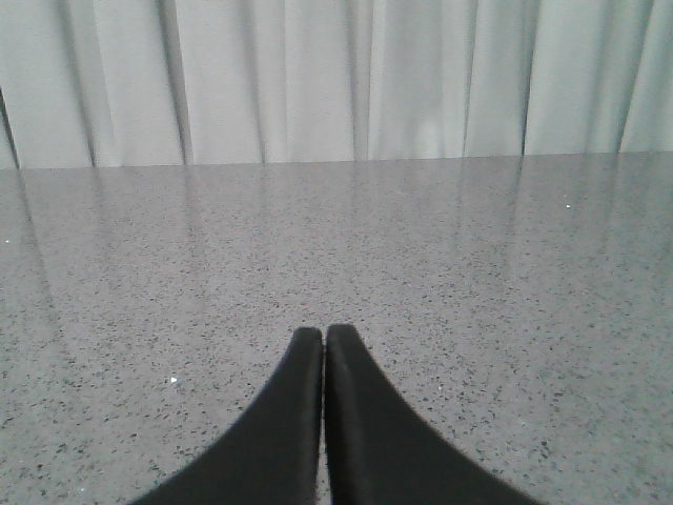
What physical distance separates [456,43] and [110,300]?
0.58 m

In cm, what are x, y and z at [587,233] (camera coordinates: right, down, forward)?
(24.7, 0.4, 49.1)

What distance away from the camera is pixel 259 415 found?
80 millimetres

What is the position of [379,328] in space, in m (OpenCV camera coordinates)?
(0.036, 0.067, 0.345)

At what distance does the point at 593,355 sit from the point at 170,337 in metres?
0.26

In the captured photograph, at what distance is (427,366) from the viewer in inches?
12.07

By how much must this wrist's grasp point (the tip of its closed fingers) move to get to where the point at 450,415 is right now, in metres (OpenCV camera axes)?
(0.065, 0.066, 0.148)

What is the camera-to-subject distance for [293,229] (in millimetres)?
515

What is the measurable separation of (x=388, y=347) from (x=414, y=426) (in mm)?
254

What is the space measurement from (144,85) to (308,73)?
8.89 inches

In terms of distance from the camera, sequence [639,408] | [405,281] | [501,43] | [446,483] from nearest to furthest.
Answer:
1. [446,483]
2. [639,408]
3. [405,281]
4. [501,43]

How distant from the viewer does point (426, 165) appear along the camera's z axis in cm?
72.8

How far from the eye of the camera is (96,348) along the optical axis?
0.33 m

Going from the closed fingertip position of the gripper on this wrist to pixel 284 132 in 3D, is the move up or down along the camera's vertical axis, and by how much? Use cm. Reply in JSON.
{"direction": "up", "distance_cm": 17.1}

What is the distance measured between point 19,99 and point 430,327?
0.66m

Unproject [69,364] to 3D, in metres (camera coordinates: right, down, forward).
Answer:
(-0.153, 0.082, 0.315)

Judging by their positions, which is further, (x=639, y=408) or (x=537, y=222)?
(x=537, y=222)

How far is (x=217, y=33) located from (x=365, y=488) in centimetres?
71.7

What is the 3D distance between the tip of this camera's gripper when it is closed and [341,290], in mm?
275

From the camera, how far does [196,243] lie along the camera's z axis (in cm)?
48.7

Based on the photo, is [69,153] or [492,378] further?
[69,153]

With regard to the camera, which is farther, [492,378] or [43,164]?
[43,164]

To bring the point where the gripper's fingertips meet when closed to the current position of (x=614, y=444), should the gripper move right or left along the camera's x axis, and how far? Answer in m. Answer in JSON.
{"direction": "right", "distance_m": 0.137}

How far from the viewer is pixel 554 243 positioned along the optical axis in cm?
46.9

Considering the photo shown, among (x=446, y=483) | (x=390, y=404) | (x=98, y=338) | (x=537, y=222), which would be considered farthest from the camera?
(x=537, y=222)

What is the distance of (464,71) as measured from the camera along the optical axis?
741 mm

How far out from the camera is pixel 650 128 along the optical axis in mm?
775
